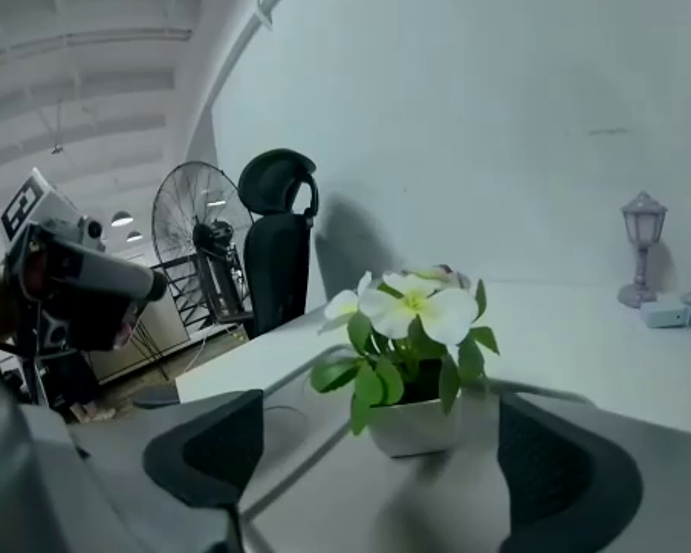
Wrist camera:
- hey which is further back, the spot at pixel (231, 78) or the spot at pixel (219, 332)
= spot at pixel (219, 332)
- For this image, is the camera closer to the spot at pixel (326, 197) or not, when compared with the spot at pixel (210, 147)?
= Yes
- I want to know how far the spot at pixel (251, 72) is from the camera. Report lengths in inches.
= 37.6
